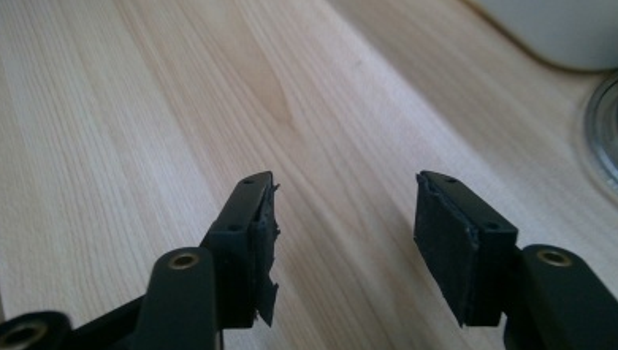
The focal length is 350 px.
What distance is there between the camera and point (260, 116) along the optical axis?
139mm

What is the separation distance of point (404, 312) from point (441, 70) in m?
0.092

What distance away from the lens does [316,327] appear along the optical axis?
107 millimetres

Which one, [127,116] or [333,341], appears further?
[127,116]

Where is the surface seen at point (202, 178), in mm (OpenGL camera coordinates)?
(-41, -1, -133)

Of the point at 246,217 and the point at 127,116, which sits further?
the point at 127,116

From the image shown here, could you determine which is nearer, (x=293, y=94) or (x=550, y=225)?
(x=550, y=225)

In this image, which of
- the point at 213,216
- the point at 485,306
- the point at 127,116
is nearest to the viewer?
the point at 485,306

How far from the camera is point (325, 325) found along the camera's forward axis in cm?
10.7

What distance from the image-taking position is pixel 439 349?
0.329 ft

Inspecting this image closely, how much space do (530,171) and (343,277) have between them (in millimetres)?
73

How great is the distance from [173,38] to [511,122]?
15.0 cm

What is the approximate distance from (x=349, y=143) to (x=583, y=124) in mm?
83

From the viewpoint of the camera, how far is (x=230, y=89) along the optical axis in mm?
147

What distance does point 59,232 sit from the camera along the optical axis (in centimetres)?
13.3

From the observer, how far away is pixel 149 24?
0.553ft

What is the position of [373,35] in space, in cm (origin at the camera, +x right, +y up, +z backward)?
(2.8, 6.0, -14.7)

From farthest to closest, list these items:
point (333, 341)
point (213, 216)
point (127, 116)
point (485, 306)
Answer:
1. point (127, 116)
2. point (213, 216)
3. point (333, 341)
4. point (485, 306)

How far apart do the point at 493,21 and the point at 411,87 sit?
45 millimetres

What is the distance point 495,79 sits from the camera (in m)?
0.130

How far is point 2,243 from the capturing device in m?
0.134

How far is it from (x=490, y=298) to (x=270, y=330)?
68 millimetres

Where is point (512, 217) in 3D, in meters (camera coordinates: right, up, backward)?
(0.067, -0.014, -0.111)
